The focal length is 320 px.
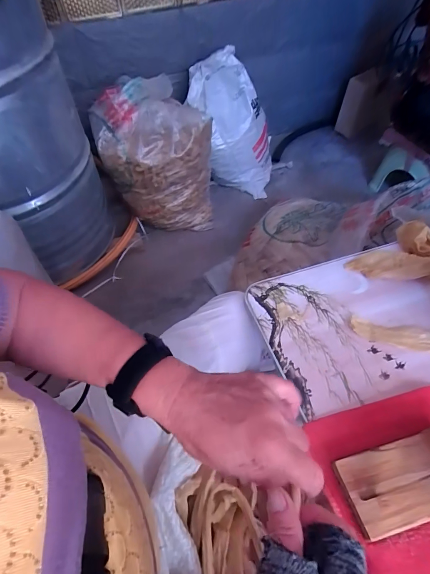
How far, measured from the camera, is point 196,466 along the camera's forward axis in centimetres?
42.5

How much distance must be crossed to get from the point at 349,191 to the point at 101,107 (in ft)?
3.428

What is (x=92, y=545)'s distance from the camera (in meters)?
0.207

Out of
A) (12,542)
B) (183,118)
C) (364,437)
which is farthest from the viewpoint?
(183,118)

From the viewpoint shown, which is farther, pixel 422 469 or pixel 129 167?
pixel 129 167

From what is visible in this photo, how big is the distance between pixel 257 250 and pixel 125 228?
0.673 meters

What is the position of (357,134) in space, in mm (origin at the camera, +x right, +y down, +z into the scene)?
(715, -767, 1601)

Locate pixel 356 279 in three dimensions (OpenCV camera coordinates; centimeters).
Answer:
(20.2, -1.1, 45.6)

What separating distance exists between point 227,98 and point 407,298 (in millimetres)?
1158

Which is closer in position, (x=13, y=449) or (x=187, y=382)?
(x=13, y=449)

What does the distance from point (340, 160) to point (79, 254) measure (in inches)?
50.03

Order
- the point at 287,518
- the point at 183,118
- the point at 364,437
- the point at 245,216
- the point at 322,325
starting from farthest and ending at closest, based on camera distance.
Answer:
the point at 245,216
the point at 183,118
the point at 322,325
the point at 364,437
the point at 287,518

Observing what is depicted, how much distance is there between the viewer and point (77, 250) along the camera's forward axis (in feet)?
3.719

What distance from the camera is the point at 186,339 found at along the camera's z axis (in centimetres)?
44.5

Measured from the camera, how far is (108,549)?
0.735 ft

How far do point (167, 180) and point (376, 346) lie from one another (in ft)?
3.110

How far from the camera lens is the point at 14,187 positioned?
2.726 feet

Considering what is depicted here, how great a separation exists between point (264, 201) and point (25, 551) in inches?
56.61

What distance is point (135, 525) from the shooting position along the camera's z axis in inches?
10.12

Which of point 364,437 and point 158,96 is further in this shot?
point 158,96

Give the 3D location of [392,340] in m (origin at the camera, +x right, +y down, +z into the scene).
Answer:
(0.215, 0.065, 0.389)

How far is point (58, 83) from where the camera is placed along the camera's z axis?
890 mm

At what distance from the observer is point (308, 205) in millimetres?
967
